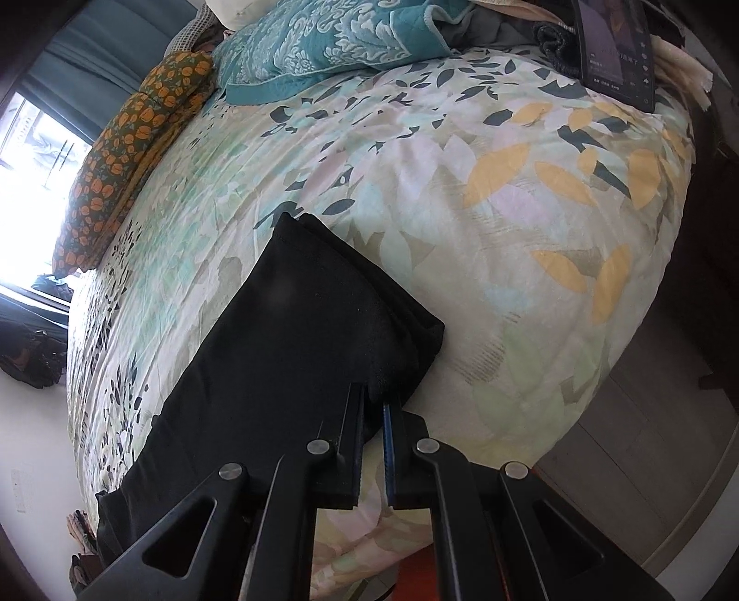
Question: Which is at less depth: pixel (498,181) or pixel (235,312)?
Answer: pixel (498,181)

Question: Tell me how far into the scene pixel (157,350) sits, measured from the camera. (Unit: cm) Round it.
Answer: 28

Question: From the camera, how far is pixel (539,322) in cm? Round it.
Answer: 11

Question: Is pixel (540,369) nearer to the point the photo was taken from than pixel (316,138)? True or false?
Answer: true

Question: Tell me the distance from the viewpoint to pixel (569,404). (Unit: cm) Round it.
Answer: 11

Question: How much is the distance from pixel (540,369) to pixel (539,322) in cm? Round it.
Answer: 2

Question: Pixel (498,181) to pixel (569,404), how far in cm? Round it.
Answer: 12

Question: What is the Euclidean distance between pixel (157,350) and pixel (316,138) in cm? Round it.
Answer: 31

